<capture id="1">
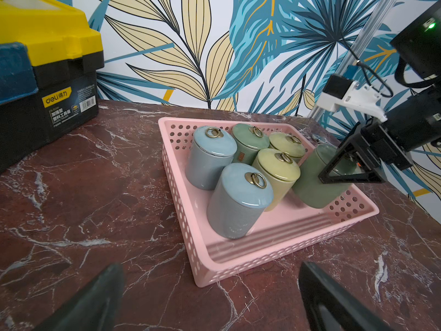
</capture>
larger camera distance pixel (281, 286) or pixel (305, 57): pixel (305, 57)
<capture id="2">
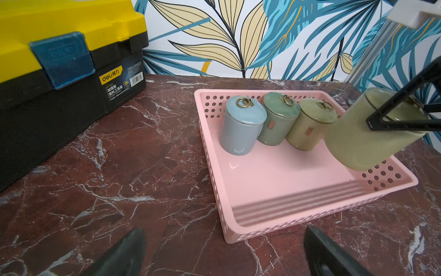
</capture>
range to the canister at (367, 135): 210mm
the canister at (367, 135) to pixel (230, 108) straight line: 198mm
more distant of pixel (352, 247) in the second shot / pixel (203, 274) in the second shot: pixel (352, 247) in the second shot
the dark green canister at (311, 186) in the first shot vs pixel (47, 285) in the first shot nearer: pixel (47, 285) in the first shot
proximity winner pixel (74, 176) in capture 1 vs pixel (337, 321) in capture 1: pixel (337, 321) in capture 1
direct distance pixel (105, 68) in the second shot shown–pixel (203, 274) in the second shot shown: 354mm
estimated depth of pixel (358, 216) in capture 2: 302mm
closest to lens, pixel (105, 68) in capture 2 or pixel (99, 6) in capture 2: pixel (99, 6) in capture 2
